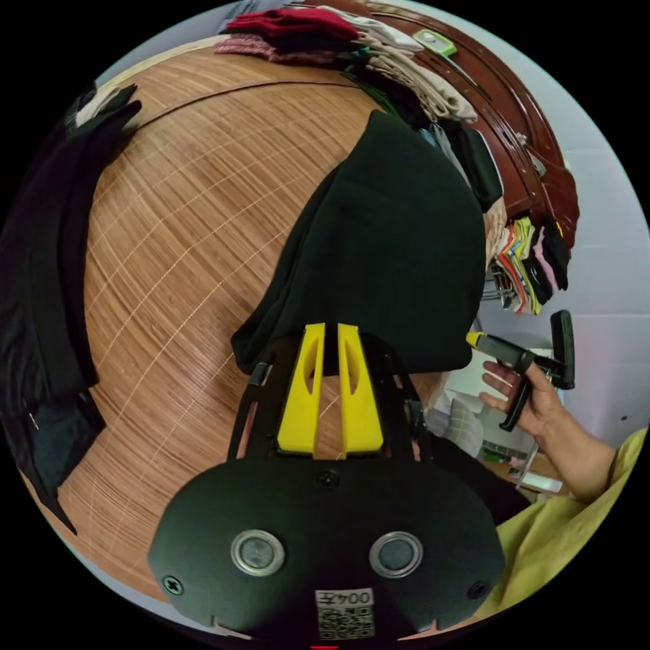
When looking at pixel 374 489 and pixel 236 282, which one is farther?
pixel 236 282

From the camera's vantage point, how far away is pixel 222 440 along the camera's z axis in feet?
0.590

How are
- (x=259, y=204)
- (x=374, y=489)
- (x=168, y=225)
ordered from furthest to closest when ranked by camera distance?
(x=259, y=204) > (x=168, y=225) > (x=374, y=489)

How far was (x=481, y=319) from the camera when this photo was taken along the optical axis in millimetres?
1528

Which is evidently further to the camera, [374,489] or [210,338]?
[210,338]

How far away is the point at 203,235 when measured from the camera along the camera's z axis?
17.3 centimetres

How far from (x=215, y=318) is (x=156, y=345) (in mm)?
73

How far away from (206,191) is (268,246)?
11.2 cm

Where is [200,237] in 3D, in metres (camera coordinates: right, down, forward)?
(-0.141, -0.105, 0.171)

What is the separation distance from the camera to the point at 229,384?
0.616ft

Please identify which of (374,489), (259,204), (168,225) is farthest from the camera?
(259,204)

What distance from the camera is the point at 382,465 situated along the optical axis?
0.163 feet

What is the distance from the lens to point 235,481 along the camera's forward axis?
4.4 cm

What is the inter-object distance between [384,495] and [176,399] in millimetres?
216

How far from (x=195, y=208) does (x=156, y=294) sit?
110 mm

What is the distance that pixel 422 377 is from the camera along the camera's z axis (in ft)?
1.034

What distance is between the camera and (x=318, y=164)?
0.764 feet

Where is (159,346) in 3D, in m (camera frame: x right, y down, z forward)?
(-0.175, 0.016, 0.155)

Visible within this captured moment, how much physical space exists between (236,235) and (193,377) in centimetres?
16.3

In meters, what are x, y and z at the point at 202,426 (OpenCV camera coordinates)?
(-0.139, 0.106, 0.171)

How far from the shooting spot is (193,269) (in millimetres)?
170

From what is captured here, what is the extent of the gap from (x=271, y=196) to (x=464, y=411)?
88.4 cm

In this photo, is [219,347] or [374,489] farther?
[219,347]
